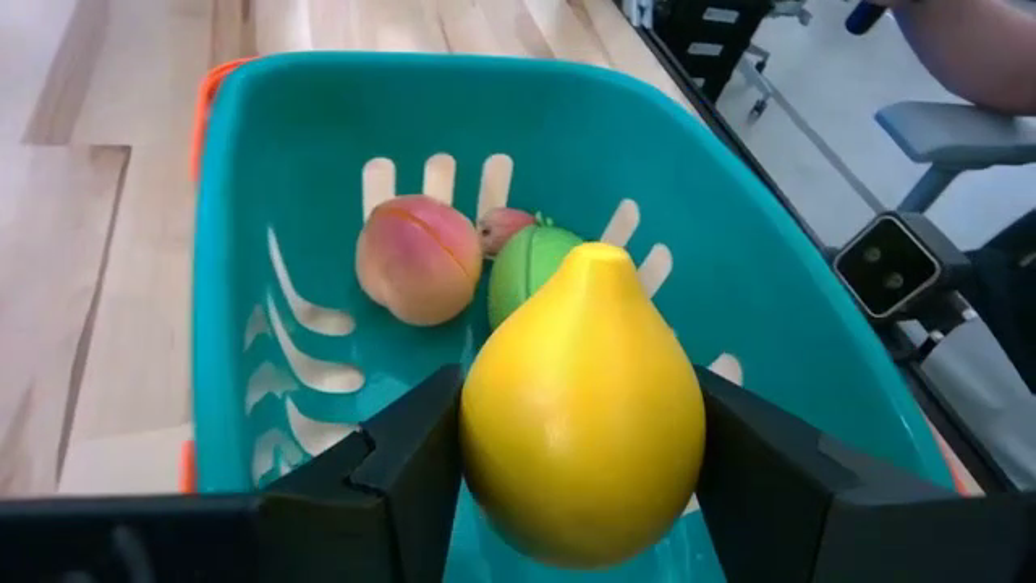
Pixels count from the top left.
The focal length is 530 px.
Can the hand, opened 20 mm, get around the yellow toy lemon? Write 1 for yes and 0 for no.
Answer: 0
